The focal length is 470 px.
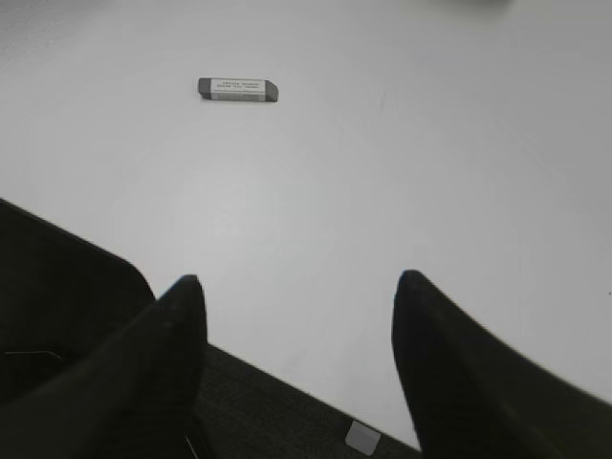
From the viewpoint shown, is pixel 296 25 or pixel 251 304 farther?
pixel 296 25

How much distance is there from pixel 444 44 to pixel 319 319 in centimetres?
27.6

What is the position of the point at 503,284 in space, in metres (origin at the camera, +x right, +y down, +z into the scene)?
(0.140, 0.052, 0.339)

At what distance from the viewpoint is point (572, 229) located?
0.362m

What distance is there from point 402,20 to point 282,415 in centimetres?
78.2

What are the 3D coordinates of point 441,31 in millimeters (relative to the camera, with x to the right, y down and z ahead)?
(123, -167, 435)

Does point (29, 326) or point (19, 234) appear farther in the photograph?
point (19, 234)

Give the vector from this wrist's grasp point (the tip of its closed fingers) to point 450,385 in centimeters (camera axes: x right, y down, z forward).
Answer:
(2.6, 0.5, -3.8)

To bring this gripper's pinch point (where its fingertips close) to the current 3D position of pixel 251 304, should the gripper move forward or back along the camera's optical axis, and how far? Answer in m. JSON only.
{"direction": "forward", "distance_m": 0.198}

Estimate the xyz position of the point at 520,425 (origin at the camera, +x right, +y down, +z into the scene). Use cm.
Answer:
(2.7, 2.7, 6.1)

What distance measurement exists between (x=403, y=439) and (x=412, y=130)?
230mm

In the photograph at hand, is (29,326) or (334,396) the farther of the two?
(29,326)

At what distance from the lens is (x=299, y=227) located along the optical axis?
34.5cm

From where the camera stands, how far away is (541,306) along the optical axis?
1.097 feet

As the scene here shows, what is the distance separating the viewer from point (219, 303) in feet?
1.041

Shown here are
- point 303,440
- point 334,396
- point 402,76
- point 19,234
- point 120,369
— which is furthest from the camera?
point 19,234

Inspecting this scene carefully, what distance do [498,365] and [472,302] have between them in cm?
27.0

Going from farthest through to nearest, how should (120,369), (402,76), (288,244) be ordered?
(402,76)
(288,244)
(120,369)

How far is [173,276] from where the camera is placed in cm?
32.3

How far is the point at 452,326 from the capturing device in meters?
0.091

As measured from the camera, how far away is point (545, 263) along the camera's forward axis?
348mm

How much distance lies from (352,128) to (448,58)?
0.392 feet

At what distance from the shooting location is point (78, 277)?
101.6cm

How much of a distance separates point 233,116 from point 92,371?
32.1 cm

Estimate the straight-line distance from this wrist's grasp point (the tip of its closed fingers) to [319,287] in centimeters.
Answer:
20.8

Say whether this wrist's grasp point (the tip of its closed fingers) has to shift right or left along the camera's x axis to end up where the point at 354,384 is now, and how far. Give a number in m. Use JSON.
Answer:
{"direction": "right", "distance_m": 0.031}

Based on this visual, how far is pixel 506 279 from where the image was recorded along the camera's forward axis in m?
0.341
